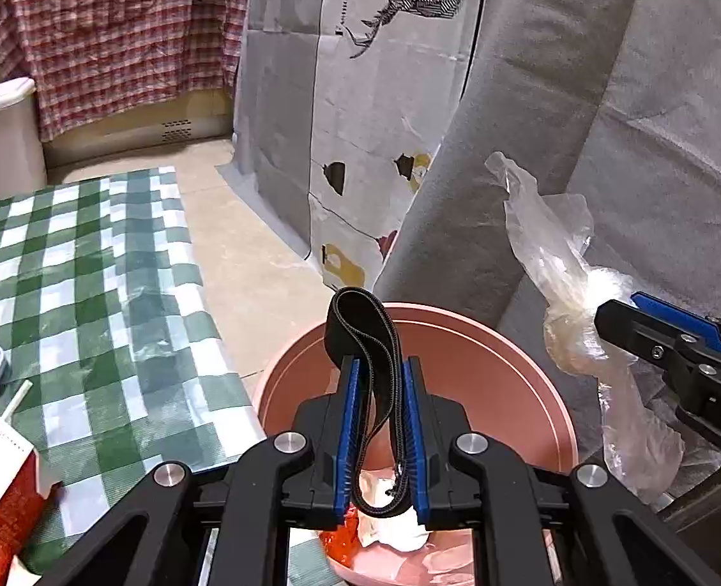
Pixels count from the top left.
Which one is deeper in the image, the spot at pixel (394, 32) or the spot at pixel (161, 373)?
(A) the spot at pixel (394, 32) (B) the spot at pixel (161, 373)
(A)
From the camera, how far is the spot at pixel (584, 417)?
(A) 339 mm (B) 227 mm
(A)
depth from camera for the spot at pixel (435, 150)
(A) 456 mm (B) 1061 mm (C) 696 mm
(A)
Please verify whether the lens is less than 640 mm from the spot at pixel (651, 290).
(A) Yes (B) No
(A)
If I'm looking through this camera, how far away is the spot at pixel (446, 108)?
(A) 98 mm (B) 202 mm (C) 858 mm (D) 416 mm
(D)
